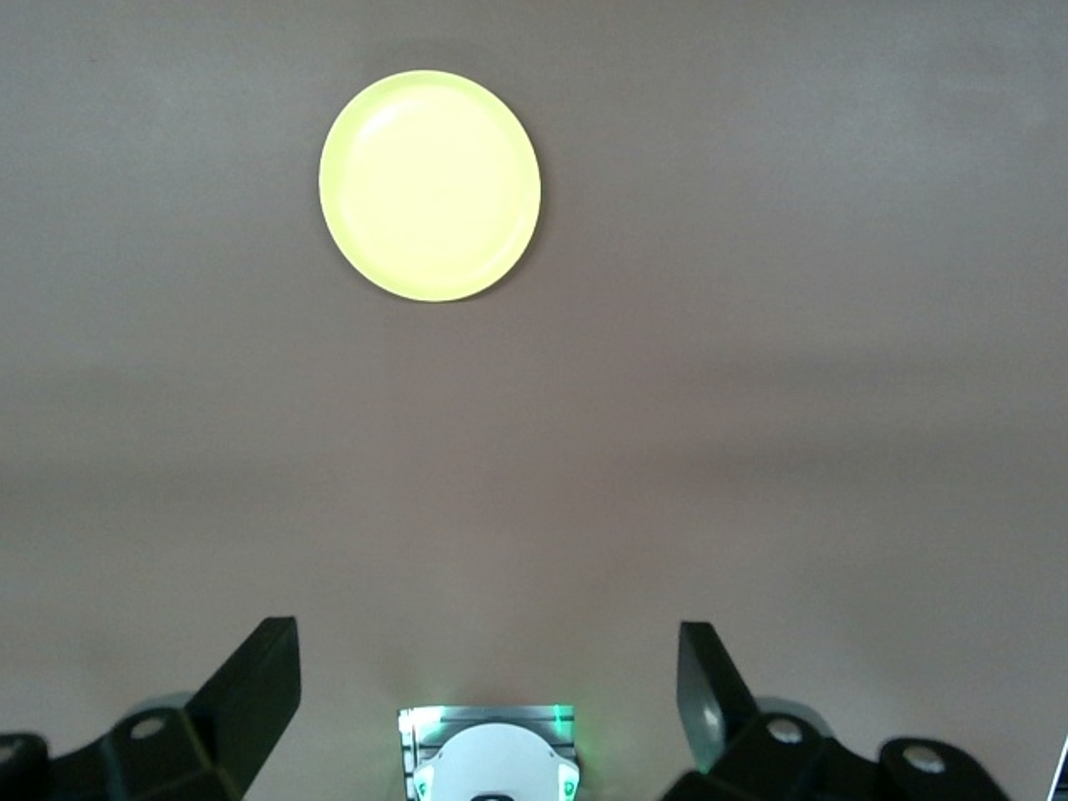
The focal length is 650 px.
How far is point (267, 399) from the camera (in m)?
0.611
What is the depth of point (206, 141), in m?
0.543
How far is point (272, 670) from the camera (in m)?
0.135
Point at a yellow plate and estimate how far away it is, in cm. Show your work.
Position in the image: (428, 167)
Edge pixels: (429, 70), (429, 299)
Span in pixels = 299 − 70 = 229 px
Physical span ≈ 18.6 cm
Depth = focal length × physical span / span in pixels = 650 × 18.6 / 229 = 52.8 cm
